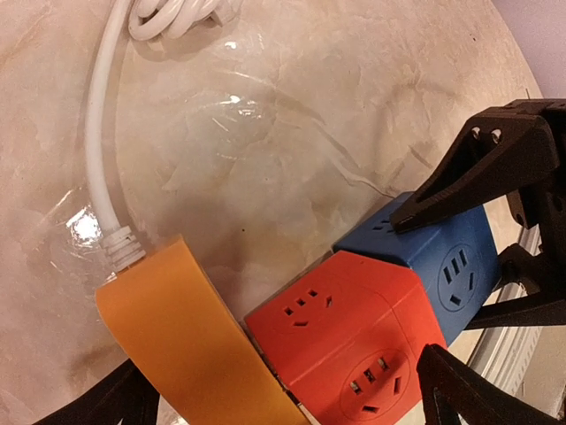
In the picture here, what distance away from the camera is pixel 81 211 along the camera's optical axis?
4.49 inches

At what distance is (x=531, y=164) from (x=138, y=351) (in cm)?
14.5

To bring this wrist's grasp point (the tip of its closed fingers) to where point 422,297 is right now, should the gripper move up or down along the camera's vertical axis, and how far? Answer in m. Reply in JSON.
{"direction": "up", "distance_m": 0.021}

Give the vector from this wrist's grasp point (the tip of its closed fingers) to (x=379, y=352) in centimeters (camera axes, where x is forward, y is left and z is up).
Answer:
(0.2, -3.1, 0.3)

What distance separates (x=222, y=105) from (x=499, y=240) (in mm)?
276

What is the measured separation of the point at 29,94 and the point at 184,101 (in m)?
0.078

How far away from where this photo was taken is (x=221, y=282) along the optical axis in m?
0.139

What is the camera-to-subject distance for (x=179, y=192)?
0.439 ft

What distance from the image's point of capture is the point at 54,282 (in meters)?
0.106

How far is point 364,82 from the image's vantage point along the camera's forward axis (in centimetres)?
18.9

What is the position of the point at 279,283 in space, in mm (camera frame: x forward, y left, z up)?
(152, 2, -35)

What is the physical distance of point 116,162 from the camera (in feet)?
0.401

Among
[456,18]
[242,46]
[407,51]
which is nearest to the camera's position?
[242,46]

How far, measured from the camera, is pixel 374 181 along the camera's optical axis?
184 mm

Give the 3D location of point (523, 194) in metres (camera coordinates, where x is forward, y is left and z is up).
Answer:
(0.129, -0.124, 0.010)

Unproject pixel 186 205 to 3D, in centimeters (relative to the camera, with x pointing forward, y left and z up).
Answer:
(13.5, 4.4, 0.3)

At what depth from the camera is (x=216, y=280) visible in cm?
13.8

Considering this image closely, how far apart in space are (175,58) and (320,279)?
0.125m

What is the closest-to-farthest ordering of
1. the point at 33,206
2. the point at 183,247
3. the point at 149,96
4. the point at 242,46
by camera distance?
1. the point at 183,247
2. the point at 33,206
3. the point at 149,96
4. the point at 242,46

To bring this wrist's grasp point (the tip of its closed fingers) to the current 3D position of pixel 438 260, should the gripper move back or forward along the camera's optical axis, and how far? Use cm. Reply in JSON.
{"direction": "forward", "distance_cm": 2.2}

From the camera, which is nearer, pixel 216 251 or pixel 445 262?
pixel 445 262

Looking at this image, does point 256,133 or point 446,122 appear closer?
point 256,133

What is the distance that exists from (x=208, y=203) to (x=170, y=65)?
71 mm

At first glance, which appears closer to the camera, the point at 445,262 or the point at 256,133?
the point at 445,262

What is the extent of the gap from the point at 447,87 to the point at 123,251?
0.273 m

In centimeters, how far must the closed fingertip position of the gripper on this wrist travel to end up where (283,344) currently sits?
0.9

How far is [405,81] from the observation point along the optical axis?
20.8 centimetres
